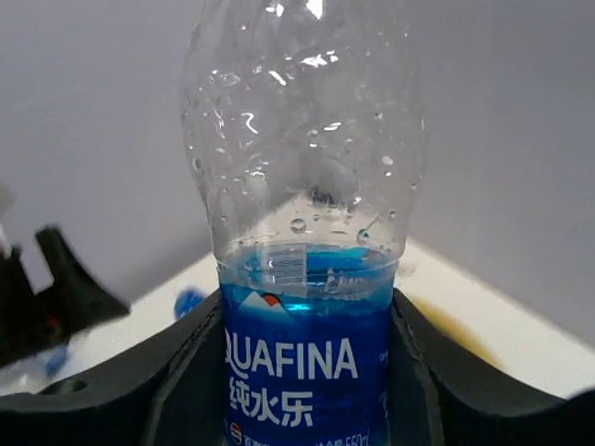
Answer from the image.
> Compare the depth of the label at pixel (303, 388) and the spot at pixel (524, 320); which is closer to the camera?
The label at pixel (303, 388).
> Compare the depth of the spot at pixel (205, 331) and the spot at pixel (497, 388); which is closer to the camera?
The spot at pixel (497, 388).
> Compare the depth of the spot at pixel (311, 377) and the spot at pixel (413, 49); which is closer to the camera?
The spot at pixel (311, 377).
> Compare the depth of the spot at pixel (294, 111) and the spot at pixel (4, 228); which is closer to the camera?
The spot at pixel (294, 111).
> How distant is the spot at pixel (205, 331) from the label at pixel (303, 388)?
Roughly 25 millimetres.
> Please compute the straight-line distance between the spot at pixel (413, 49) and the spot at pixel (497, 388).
Roughly 533 millimetres.
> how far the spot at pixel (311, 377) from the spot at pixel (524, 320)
Roughly 566 millimetres.
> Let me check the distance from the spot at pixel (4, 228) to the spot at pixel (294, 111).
Roughly 632 millimetres.
